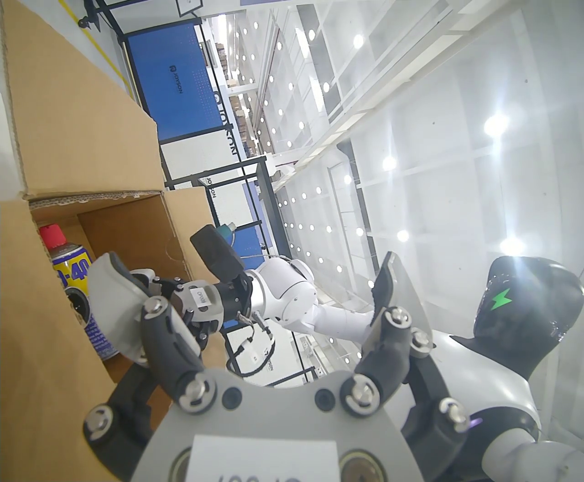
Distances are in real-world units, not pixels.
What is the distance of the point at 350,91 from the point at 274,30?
9.776 ft

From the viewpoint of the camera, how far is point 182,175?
2859 millimetres

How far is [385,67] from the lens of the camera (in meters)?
4.00

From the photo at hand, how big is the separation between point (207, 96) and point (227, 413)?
3.48 meters

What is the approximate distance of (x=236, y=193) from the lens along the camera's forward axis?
9.854 feet

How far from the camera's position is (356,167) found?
19.872 feet

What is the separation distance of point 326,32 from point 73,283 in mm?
6931

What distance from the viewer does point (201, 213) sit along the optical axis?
1.583 feet

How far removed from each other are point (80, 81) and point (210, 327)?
0.28 metres

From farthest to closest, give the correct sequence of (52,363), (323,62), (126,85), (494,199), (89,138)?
(323,62) → (494,199) → (126,85) → (89,138) → (52,363)

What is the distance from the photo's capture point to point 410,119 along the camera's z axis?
14.409ft

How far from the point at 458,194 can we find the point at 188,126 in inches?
189.31

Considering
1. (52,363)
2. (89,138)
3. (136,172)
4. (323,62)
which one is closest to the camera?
(52,363)

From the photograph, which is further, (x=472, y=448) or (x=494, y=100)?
(x=494, y=100)

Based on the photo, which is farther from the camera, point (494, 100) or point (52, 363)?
point (494, 100)

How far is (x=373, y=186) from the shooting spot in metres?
5.69

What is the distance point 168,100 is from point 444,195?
5038mm

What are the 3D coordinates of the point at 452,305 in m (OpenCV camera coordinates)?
(3.794, 1.315, 4.618)

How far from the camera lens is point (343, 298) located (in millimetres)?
7492

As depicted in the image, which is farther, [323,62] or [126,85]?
[323,62]

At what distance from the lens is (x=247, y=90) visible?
714.1 centimetres

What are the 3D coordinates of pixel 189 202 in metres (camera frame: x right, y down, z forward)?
(-0.188, -0.088, 0.456)

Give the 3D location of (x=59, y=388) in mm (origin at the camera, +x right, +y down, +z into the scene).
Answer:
(-110, 72, 99)
